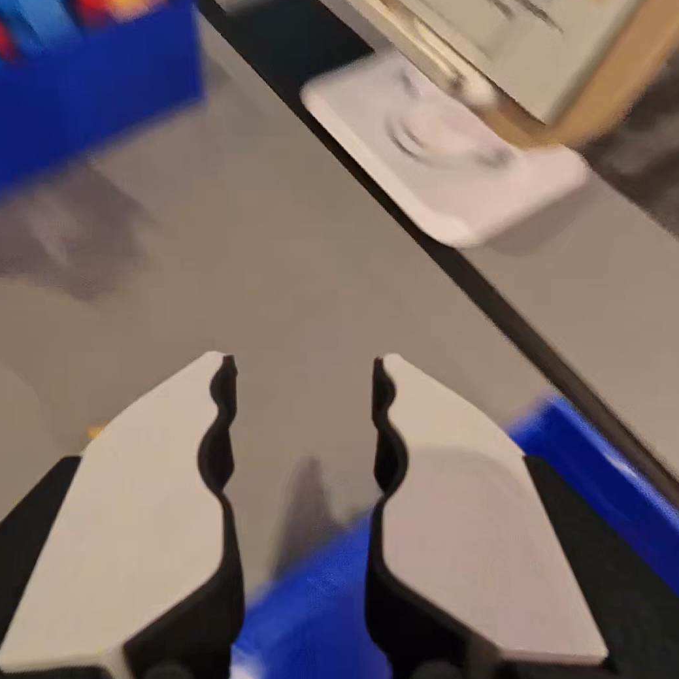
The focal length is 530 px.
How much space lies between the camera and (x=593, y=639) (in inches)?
2.48

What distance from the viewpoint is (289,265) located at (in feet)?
1.406

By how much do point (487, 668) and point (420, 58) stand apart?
1.121 ft

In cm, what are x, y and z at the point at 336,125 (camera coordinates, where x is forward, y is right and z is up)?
(50.6, -0.6, 19.1)

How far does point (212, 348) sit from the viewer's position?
1.271 ft

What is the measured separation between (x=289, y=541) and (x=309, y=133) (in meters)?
0.366

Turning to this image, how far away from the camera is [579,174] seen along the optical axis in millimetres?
485

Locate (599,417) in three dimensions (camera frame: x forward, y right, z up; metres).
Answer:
(0.371, 0.178, -0.058)

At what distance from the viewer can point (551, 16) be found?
11.43 inches

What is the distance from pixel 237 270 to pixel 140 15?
0.672ft

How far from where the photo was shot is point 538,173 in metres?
0.485

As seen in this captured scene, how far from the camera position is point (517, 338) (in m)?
0.402

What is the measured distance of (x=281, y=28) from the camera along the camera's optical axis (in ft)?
1.920

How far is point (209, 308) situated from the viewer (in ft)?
1.332

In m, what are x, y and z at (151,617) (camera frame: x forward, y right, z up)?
(0.062, -0.024, -0.036)
